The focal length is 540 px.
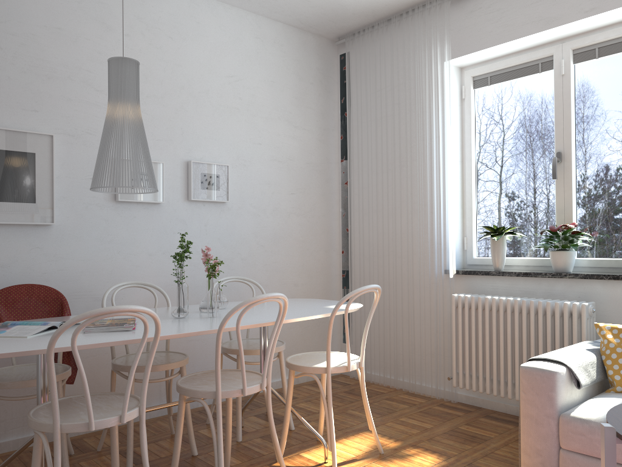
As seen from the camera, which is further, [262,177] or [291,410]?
[262,177]

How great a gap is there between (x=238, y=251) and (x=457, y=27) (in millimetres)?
2256

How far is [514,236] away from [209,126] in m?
2.30

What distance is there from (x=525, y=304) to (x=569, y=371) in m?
1.01

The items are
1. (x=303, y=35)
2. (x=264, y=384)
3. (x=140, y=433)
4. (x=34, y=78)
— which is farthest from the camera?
(x=303, y=35)

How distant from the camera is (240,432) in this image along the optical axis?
3.09 meters

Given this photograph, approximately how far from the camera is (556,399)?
2208 millimetres

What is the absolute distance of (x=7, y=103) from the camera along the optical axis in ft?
9.84

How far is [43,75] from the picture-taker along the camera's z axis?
313cm

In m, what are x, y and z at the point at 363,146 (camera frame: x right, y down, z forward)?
(0.43, -0.79, 4.40)

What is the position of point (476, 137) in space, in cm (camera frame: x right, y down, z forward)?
(123, -79, 401)

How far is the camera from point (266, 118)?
421 centimetres

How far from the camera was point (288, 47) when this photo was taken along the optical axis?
436 cm

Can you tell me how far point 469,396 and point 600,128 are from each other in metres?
1.96

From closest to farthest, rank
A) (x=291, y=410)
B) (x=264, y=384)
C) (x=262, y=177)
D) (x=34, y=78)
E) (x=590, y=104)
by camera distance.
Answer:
(x=264, y=384), (x=291, y=410), (x=34, y=78), (x=590, y=104), (x=262, y=177)

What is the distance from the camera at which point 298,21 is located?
14.1 ft

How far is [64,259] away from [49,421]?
1517mm

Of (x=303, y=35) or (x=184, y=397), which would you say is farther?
(x=303, y=35)

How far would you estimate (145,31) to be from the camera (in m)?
3.55

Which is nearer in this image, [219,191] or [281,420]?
[281,420]

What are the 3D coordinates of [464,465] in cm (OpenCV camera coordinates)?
(78, 112, 272)

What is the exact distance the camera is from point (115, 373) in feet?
9.65

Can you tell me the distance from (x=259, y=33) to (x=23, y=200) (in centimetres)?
217
